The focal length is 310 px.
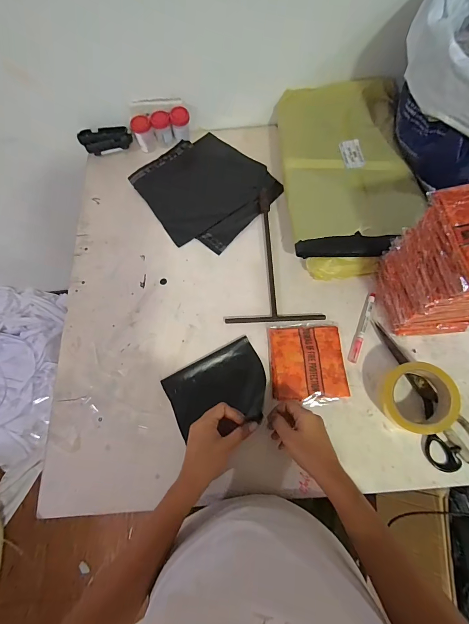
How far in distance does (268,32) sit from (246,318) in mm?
607

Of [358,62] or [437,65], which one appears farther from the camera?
[358,62]

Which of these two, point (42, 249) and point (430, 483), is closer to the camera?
point (430, 483)

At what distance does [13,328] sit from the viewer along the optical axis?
4.651 feet

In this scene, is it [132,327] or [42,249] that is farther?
[42,249]

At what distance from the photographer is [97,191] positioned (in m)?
0.70

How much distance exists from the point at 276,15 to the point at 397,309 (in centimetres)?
63.7

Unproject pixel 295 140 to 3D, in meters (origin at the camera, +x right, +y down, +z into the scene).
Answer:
(0.131, -0.371, 0.666)

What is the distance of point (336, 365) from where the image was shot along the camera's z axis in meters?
0.52

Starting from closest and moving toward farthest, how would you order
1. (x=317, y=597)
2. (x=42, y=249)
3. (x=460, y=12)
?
(x=317, y=597)
(x=460, y=12)
(x=42, y=249)

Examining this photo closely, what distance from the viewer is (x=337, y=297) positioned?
0.59m

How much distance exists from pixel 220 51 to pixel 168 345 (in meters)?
0.66

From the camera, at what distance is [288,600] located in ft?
0.77

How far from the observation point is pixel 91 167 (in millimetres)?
741

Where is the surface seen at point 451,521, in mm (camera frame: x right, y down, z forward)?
(560, 543, 795)

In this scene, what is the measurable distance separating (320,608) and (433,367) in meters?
0.35

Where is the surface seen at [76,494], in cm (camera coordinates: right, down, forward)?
(-24.4, 28.2, 47.4)

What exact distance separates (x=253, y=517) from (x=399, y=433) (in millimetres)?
274

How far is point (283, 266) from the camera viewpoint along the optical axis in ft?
2.00

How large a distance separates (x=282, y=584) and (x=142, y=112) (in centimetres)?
84.7

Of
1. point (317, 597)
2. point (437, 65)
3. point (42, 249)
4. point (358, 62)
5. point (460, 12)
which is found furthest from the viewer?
point (42, 249)

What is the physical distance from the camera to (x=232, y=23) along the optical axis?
2.122ft

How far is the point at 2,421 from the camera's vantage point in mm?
1221
